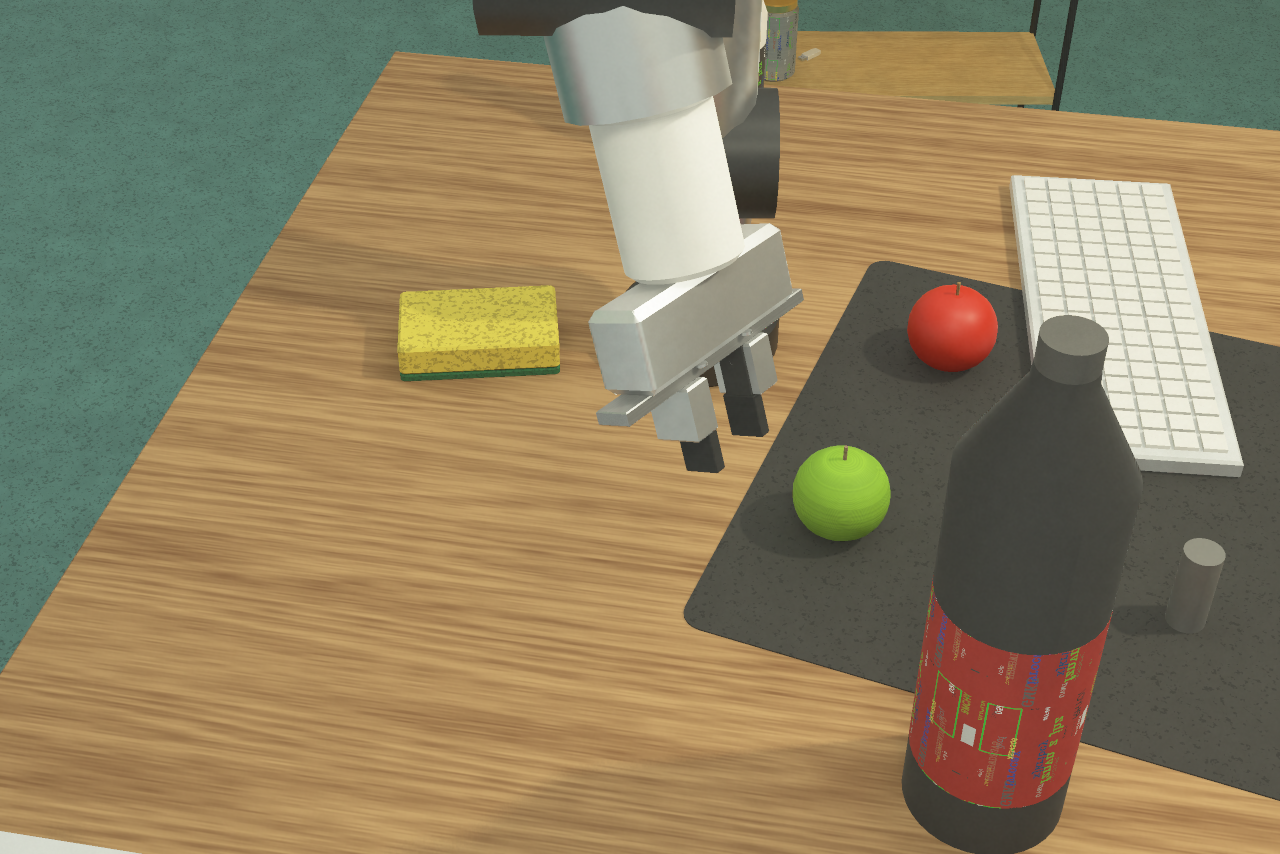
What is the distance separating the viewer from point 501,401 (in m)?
1.209

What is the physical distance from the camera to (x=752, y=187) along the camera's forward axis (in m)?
1.128

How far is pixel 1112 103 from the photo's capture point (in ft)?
10.822

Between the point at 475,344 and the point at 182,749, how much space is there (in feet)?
1.225

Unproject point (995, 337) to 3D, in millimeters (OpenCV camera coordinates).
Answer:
(252, -64, 1214)

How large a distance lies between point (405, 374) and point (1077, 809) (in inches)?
21.90

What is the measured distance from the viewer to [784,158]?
1.469 meters

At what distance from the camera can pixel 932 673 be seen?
86.2cm

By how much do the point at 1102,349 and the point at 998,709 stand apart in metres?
0.201

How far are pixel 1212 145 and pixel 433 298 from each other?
70.6cm

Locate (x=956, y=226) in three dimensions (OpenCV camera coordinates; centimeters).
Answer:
(25.7, -16.3, 138.6)

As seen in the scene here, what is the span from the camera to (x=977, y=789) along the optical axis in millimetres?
879

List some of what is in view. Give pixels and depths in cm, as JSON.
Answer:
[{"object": "sponge", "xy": [478, 333], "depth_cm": 122.3}, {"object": "bottle", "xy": [1021, 600], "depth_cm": 79.1}]

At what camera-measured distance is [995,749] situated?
33.74 inches

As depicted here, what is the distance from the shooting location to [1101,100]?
10.852 feet

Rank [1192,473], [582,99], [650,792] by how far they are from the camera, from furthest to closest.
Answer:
[1192,473]
[650,792]
[582,99]

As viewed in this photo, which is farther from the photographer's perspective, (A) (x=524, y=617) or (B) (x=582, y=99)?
(A) (x=524, y=617)

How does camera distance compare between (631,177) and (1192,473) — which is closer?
(631,177)
